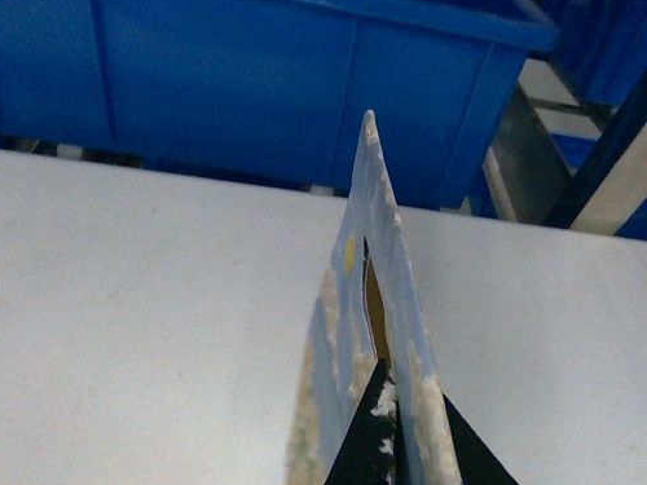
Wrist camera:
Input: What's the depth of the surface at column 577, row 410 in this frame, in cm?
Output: 29.4 cm.
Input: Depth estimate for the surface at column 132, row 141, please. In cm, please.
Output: The surface at column 132, row 141 sits about 43.6 cm away.
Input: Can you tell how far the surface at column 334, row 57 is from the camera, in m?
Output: Somewhere near 0.378 m.
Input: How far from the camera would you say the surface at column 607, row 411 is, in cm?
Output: Roughly 29.5 cm from the viewpoint.
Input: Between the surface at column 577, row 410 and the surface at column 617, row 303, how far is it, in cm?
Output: Straight line: 9.6 cm.
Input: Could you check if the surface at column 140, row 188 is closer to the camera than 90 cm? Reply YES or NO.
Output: YES.
